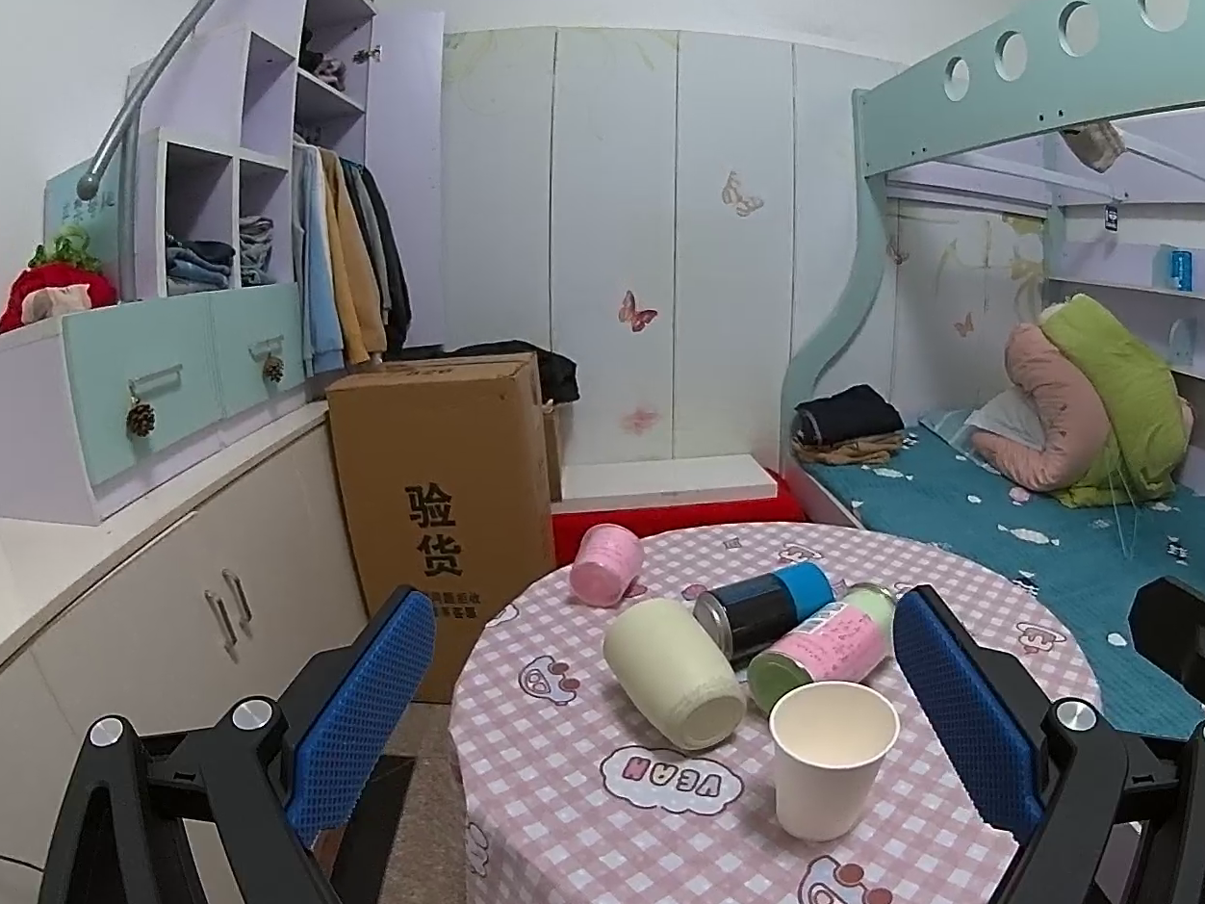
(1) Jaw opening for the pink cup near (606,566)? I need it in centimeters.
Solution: 6.3 centimeters
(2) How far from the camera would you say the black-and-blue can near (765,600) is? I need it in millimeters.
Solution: 471 millimeters
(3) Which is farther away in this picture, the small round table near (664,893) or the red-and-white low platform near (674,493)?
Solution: The red-and-white low platform
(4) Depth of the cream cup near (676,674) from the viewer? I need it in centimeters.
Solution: 37.3 centimeters
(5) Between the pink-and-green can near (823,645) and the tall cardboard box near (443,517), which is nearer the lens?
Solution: The pink-and-green can
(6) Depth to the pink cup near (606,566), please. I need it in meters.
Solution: 0.560 meters
